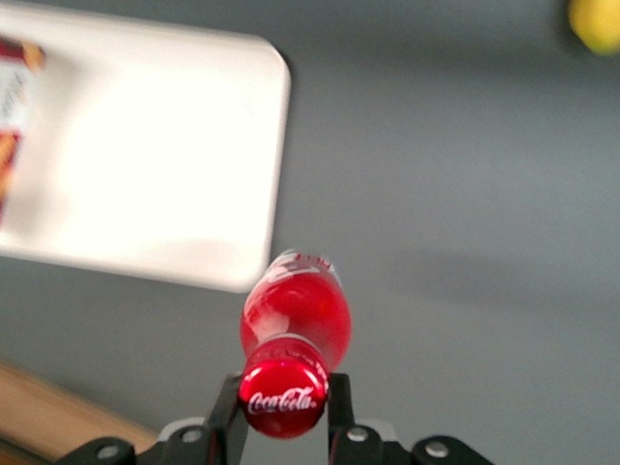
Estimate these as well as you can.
distance from camera to the bottle at pixel (294, 313) = 7 inches
range pixel (6, 62) to the bottle at pixel (294, 313) = 17 inches
pixel (543, 257) depth value = 20 inches
sensor-to-pixel (555, 225) distance = 19 inches
sensor-to-pixel (13, 189) distance = 20 inches
